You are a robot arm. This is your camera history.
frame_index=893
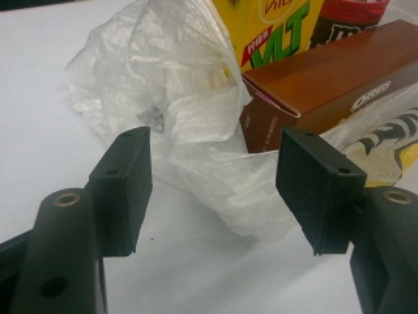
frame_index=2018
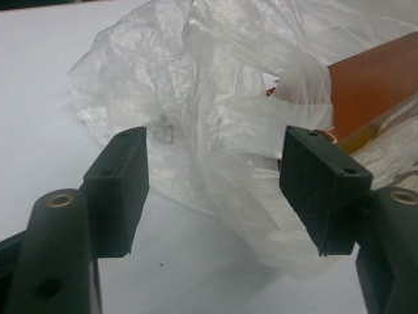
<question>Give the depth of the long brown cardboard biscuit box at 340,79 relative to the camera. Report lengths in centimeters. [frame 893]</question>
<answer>18.0 centimeters</answer>
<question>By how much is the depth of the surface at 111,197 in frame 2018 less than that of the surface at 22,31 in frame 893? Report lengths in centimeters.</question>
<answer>23.5 centimeters</answer>
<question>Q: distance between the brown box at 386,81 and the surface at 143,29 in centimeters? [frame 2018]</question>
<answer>16.2 centimeters</answer>
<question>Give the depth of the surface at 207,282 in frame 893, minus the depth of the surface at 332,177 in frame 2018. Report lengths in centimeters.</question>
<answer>7.0 centimeters</answer>
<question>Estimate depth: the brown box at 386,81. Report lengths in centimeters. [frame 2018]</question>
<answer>18.2 centimeters</answer>
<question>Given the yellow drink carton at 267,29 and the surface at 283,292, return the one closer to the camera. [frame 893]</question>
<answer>the surface at 283,292</answer>
